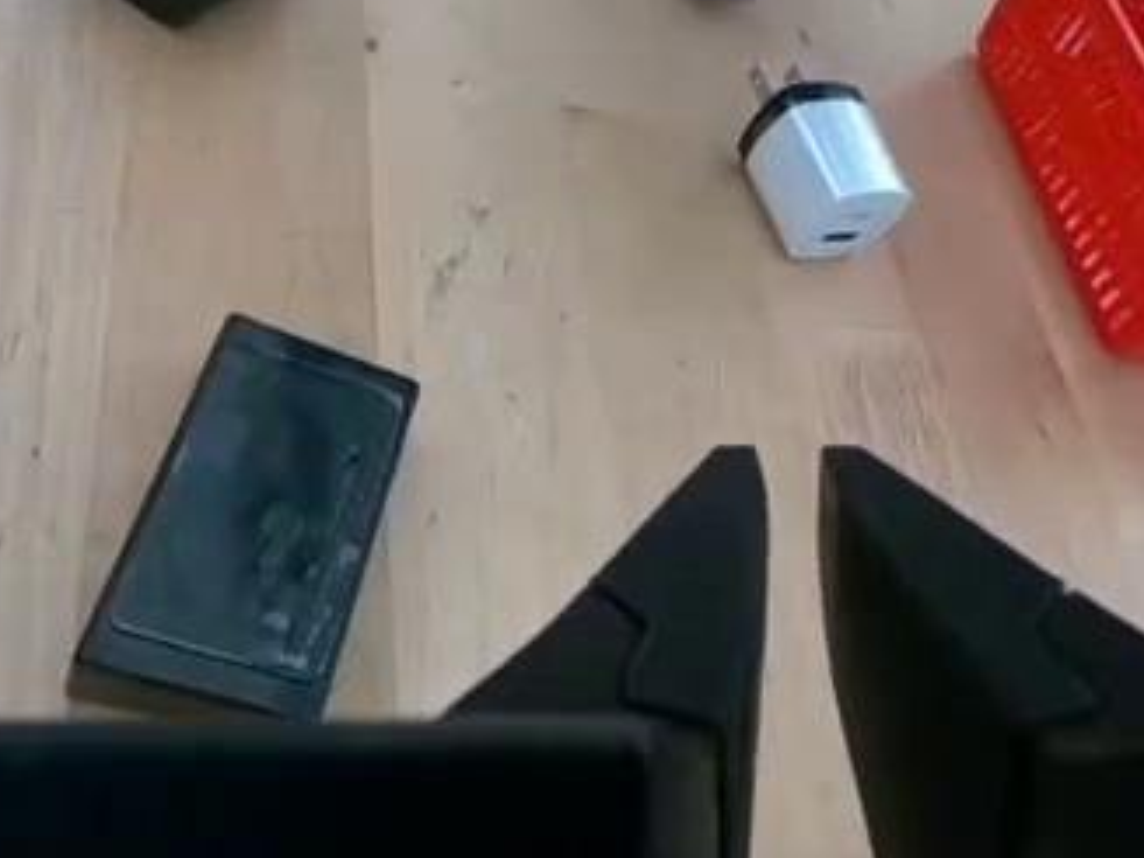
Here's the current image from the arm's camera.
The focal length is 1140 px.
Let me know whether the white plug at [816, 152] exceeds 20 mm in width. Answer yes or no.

yes

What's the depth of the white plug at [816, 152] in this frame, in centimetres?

Close to 27.1 cm.

